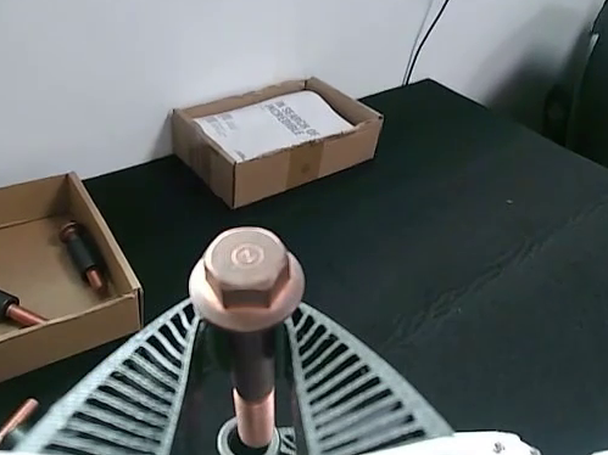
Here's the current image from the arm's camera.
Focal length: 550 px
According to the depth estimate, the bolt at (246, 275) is 105 millimeters from the camera.
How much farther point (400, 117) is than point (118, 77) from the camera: 210 millimeters.
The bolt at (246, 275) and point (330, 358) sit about 22 millimeters from each other.
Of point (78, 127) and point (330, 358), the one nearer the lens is point (330, 358).
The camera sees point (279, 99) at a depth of 589 millimeters.
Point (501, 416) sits 383 millimeters from the camera.
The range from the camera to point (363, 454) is 84 millimeters.
